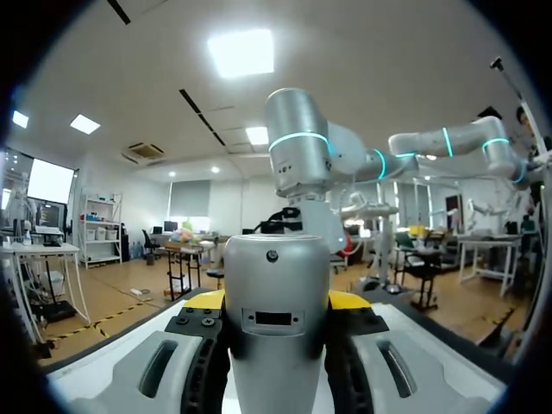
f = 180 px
With the spot at (277, 103) set to zero depth, the spot at (150, 101) sits at 1.40 m.
From the viewpoint of this photo, the spot at (201, 155) is 3.79 m away.
Looking through the camera, the spot at (220, 150) is about 3.62 m away.
